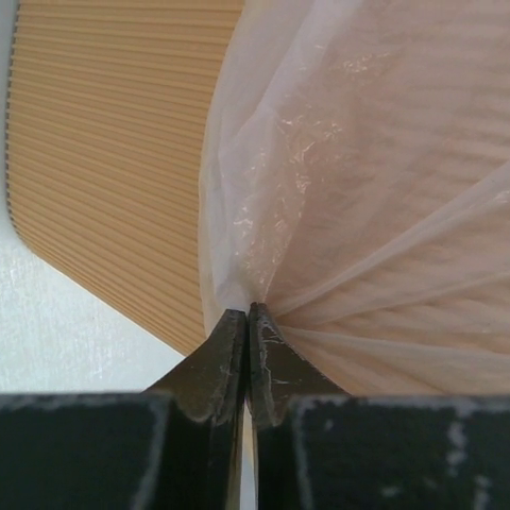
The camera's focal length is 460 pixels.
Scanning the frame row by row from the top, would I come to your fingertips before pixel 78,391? Yes
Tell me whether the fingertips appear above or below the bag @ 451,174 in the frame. Below
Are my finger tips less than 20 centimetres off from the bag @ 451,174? Yes
